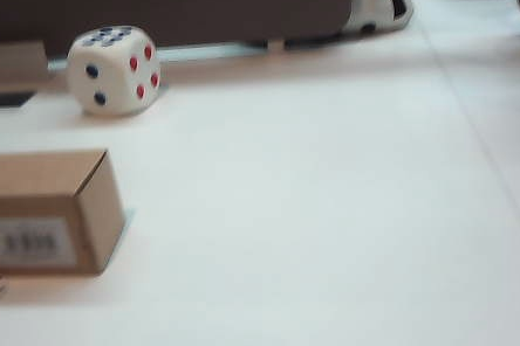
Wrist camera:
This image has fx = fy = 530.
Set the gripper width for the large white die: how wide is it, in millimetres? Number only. 106
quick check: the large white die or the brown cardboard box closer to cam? brown cardboard box
